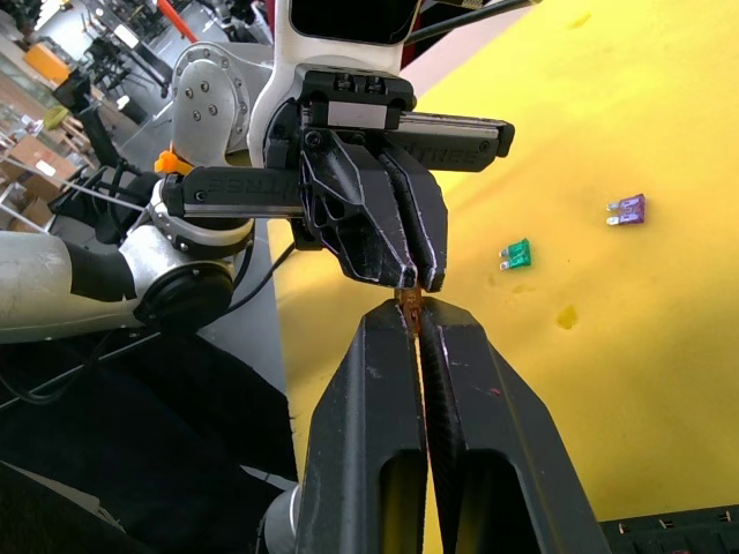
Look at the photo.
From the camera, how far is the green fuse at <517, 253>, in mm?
The depth is 276 millimeters.
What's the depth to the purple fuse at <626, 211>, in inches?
9.7 inches, roughly.
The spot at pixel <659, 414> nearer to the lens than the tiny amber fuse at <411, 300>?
no
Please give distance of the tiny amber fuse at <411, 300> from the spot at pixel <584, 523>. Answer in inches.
I'd say 1.8 inches.
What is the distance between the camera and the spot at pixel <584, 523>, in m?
That's 0.056 meters.
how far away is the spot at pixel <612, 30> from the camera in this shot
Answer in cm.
The depth is 35.9 centimeters.
